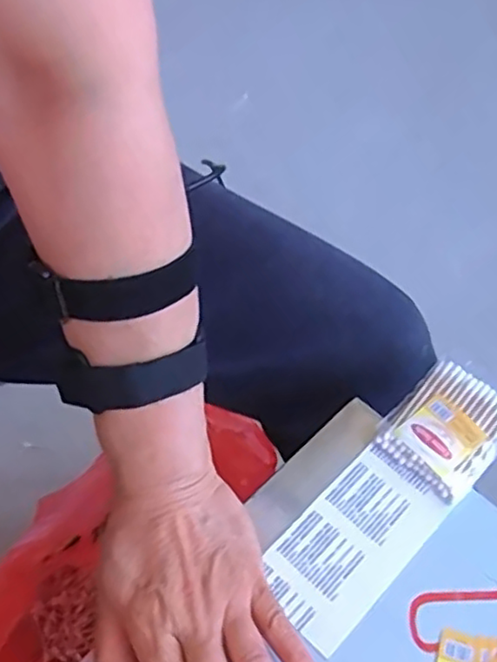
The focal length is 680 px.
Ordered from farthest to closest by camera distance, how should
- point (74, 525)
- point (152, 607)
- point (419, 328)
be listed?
point (74, 525) > point (419, 328) > point (152, 607)

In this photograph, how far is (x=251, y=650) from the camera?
0.306 m

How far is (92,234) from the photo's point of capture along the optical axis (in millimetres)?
283

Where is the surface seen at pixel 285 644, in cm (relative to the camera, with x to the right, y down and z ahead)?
(1.8, 14.9, 31.9)

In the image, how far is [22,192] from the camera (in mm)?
293

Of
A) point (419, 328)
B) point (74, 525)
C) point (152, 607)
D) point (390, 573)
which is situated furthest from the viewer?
point (74, 525)

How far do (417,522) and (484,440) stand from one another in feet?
0.207

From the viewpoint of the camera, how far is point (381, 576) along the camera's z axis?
0.357m

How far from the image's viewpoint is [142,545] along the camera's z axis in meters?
0.337

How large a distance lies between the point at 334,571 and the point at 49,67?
275 mm

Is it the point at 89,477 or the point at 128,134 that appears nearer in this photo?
the point at 128,134

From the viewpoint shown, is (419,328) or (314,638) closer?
(314,638)

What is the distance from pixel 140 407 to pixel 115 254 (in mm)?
76

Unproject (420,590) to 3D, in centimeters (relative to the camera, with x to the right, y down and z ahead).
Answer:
(9.2, 13.8, 35.3)

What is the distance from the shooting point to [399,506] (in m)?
0.377

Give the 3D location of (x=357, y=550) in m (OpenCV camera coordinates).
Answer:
(0.060, 0.120, 0.364)

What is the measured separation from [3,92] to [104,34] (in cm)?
5.0

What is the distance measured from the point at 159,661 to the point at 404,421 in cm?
18.7

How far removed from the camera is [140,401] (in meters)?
0.317

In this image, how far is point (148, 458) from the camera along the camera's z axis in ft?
1.095

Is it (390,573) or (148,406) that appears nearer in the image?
(148,406)

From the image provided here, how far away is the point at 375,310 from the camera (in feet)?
1.523

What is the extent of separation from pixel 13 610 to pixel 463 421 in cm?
42.1
